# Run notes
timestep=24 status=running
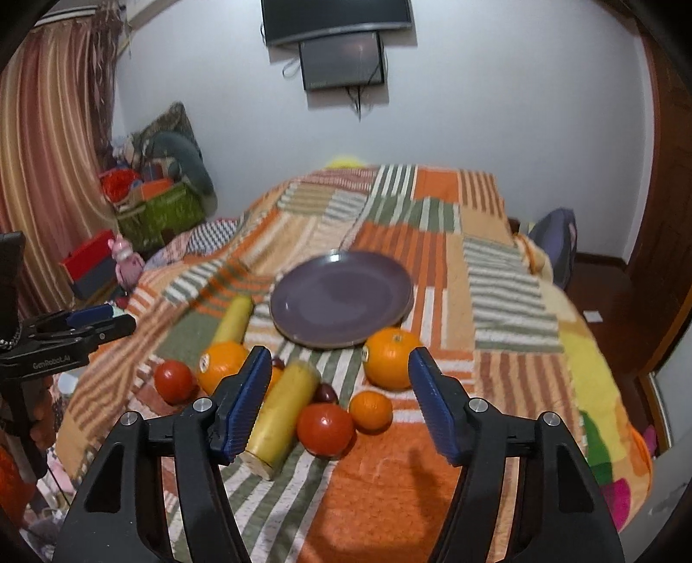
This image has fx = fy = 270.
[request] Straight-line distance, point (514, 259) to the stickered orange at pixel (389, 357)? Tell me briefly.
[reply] The distance is about 36 cm.
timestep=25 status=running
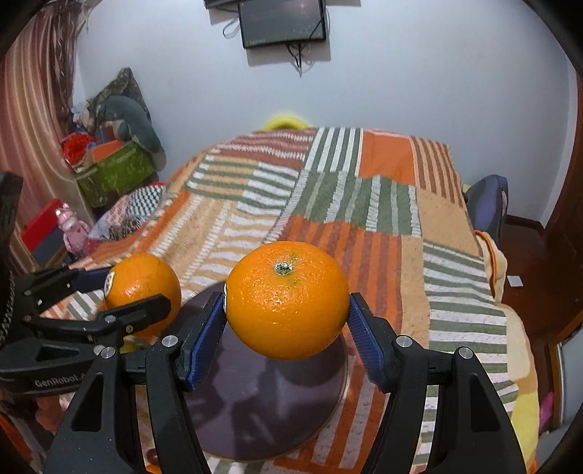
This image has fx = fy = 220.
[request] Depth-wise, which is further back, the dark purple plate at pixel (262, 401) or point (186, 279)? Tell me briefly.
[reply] Point (186, 279), by depth.
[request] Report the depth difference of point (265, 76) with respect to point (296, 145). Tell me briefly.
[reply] That's about 48 cm.
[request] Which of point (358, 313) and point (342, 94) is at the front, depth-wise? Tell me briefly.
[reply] Point (358, 313) is closer to the camera.
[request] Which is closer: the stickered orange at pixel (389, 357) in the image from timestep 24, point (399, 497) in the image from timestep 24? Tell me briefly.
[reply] The closer one is point (399, 497) in the image from timestep 24.
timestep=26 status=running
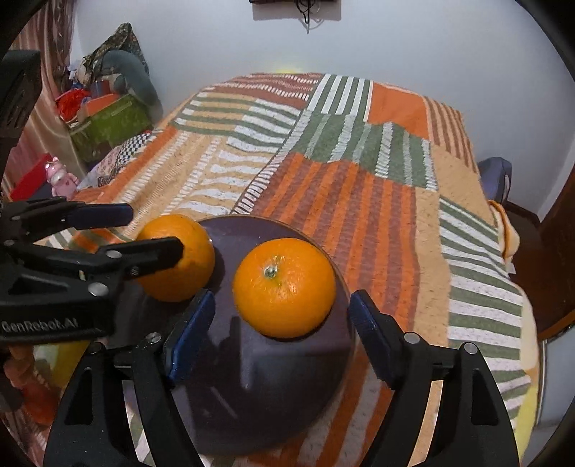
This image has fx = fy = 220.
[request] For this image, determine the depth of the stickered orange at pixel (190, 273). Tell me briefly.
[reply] The camera is 14 cm from the stickered orange at pixel (190, 273).
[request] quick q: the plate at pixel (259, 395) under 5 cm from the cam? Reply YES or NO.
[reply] NO
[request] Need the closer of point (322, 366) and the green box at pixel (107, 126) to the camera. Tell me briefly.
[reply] Looks like point (322, 366).
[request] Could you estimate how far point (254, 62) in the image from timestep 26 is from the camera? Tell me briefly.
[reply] The camera is 87 cm from point (254, 62) in the image from timestep 26.
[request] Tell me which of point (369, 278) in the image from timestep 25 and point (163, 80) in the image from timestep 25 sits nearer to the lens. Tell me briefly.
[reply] It looks like point (369, 278) in the image from timestep 25 is nearer.
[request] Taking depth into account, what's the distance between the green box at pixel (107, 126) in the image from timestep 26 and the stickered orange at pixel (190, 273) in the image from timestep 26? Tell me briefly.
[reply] Approximately 139 cm.
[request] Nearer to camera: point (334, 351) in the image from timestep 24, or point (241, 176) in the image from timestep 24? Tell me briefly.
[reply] Pretty sure it's point (334, 351) in the image from timestep 24.
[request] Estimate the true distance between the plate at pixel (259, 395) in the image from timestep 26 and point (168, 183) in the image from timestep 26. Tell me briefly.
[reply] Somewhere around 27 cm.
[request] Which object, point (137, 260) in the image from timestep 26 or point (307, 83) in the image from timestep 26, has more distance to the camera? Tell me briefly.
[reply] Point (307, 83) in the image from timestep 26, it's more distant.
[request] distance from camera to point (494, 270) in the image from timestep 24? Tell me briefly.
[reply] 37 cm or so.
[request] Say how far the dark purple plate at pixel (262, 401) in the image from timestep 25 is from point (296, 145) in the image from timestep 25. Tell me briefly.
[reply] Close to 44 cm.
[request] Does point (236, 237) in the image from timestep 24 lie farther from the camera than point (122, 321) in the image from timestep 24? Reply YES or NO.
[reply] YES
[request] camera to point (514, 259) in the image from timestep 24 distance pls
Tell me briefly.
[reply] Maybe 42 cm.
